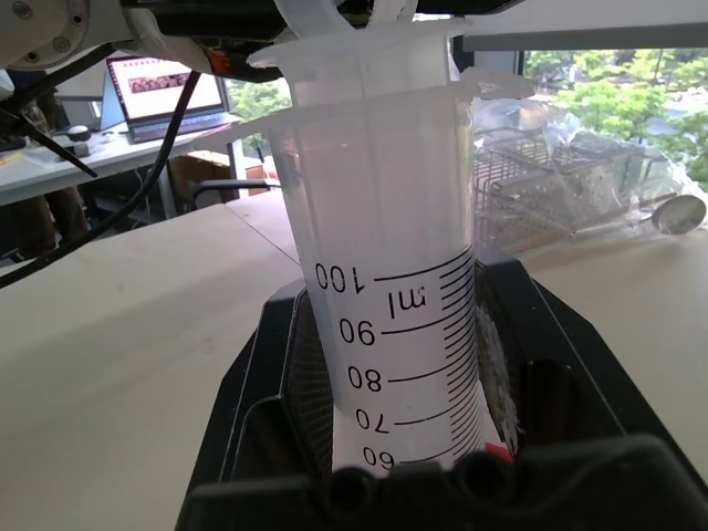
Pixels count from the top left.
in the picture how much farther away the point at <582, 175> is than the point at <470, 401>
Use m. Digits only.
0.330
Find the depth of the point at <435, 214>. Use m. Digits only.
0.071
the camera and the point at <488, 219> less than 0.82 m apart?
yes
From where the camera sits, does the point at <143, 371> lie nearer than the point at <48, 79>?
no
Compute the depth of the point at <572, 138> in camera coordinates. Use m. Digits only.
0.449
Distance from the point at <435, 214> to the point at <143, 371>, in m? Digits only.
0.308
